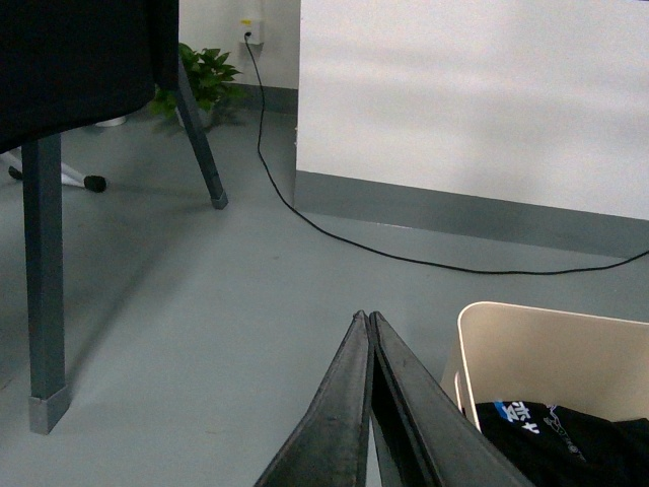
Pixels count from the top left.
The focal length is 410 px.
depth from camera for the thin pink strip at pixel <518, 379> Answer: thin pink strip not found
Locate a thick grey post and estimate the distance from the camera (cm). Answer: <42, 275>, 54cm
